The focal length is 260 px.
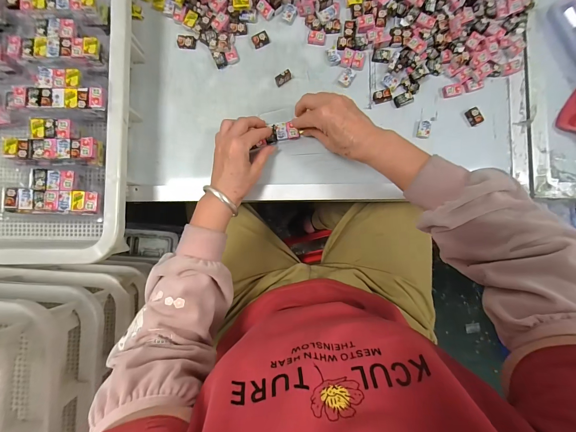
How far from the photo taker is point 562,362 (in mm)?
173

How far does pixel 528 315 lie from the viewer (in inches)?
8.34

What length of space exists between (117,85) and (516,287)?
501 mm

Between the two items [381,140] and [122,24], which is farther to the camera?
[122,24]

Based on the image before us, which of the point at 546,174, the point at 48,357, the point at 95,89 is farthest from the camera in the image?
the point at 546,174

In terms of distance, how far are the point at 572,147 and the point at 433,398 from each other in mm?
445

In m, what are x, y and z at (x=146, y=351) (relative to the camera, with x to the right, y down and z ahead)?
(-0.139, 0.133, 0.258)

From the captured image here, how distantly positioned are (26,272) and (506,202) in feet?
2.05

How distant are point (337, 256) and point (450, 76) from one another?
34.5cm

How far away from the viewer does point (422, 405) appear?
189 mm

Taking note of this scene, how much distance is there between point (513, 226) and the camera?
9.83 inches

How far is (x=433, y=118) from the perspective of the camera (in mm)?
410

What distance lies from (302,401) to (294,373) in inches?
0.86

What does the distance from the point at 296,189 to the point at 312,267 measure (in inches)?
6.14

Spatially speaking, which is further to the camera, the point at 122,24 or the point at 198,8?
the point at 198,8

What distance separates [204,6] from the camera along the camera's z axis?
40.4 centimetres

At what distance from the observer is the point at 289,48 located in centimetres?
41.5

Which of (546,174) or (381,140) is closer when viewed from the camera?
(381,140)

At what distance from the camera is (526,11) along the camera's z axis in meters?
0.40

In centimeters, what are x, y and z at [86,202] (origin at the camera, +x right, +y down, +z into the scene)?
(-26.1, -1.7, 34.0)

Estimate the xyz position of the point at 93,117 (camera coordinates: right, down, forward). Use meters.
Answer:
(-0.268, -0.136, 0.363)

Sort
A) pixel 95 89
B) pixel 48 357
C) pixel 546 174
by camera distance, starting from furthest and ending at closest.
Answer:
pixel 546 174 > pixel 95 89 > pixel 48 357

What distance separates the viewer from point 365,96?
41.5 cm
